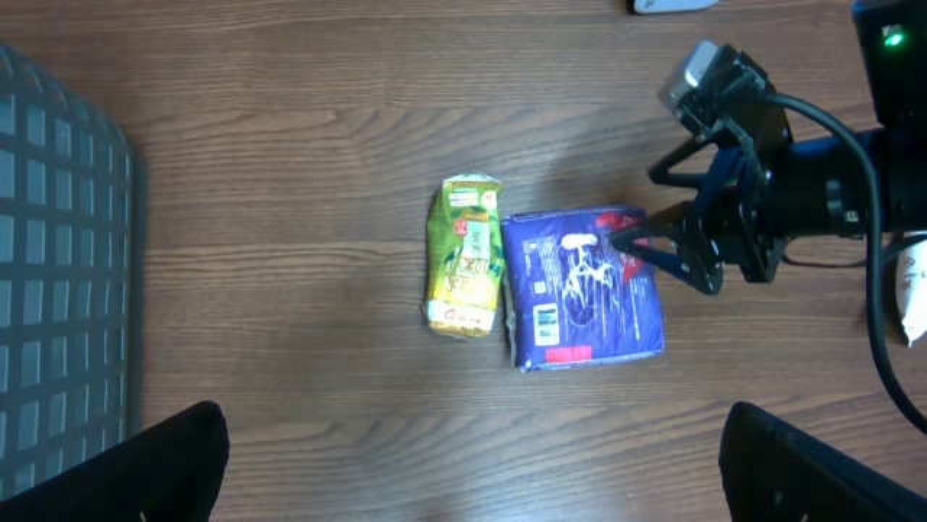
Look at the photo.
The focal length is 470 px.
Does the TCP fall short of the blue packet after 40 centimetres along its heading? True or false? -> false
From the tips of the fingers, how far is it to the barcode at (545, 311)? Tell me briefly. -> approx 29.1 centimetres
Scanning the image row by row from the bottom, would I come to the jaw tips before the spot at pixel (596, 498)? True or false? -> False.
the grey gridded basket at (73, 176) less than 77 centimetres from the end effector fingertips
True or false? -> true
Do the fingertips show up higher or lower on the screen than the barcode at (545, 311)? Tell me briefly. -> The fingertips are lower in the photo.
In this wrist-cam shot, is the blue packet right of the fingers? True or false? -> true
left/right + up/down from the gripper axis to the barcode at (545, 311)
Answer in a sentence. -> It's 6.5 centimetres right and 12.9 centimetres down.
